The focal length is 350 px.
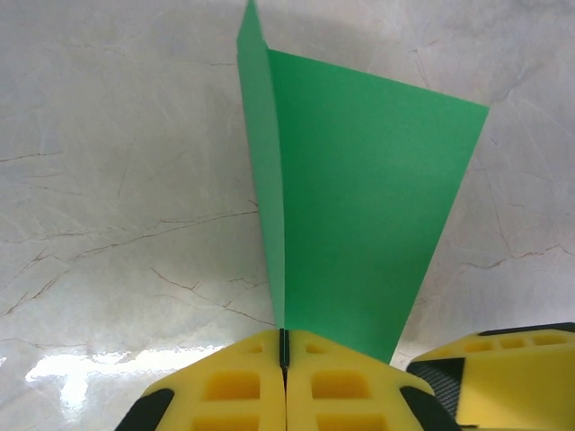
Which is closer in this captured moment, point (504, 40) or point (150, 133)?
point (150, 133)

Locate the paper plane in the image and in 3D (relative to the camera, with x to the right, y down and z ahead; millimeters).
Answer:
(359, 198), at (32, -7, 144)

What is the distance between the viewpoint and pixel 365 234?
148mm

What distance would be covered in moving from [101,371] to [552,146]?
230mm

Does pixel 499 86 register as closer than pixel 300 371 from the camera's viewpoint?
No

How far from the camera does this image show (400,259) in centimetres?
15.7

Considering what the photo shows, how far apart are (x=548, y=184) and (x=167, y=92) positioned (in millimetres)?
191

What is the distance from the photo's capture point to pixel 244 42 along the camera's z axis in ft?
0.40

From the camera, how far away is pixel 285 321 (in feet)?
0.46

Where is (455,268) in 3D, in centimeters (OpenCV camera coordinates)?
(8.4, 2.5, 16.9)

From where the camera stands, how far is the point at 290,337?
8.3 centimetres

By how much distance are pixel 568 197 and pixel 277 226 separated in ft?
0.55

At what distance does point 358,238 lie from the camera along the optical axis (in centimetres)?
14.7

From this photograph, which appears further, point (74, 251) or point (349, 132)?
point (349, 132)

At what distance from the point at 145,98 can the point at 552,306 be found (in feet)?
0.76

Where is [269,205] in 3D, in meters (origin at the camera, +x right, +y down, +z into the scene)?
(-0.005, -0.004, 0.131)

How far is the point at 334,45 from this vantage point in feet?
0.44

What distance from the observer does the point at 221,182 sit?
0.13 metres
